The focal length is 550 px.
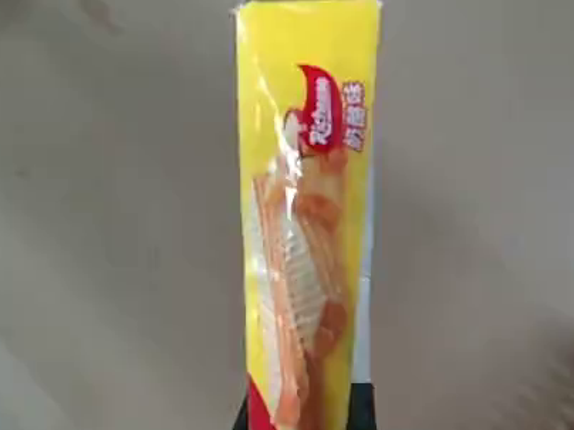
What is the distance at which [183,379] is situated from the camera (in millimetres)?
592

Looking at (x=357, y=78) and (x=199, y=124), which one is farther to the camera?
(x=199, y=124)

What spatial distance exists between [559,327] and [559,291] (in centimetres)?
3.1

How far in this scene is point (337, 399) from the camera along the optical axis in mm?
109

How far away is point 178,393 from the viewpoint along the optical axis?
59.5cm

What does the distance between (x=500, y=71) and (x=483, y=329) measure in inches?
9.01

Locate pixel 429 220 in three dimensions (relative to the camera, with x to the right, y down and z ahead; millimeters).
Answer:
(130, 5, 491)

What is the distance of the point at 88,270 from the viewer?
0.637 meters

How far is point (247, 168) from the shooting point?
0.106 meters

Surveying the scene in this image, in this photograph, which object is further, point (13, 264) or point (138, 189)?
point (13, 264)

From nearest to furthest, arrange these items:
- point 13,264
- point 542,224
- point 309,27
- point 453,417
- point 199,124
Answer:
1. point 309,27
2. point 542,224
3. point 453,417
4. point 199,124
5. point 13,264

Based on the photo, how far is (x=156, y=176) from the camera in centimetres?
60.0

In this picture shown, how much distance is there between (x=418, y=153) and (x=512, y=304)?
158 mm

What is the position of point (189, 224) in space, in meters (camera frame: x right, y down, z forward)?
(-0.100, 0.010, 0.586)

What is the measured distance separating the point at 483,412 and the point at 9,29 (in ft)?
2.183

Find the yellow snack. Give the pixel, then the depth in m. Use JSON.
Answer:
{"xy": [306, 240], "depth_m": 0.106}

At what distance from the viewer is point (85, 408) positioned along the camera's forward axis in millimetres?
641

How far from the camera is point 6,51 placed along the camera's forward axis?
2.219ft
